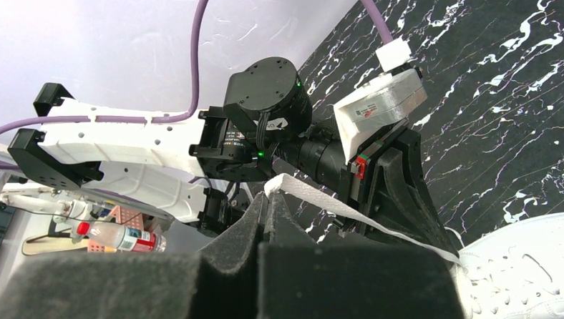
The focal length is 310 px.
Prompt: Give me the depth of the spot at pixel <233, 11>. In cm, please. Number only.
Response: 70.5

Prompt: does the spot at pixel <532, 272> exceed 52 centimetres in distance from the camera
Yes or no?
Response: no

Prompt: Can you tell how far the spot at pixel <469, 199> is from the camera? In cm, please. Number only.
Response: 39.6

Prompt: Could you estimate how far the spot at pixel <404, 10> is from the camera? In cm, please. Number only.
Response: 61.9

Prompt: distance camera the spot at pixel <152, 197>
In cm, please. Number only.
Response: 49.9

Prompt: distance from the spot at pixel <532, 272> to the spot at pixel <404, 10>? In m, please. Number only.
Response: 0.531

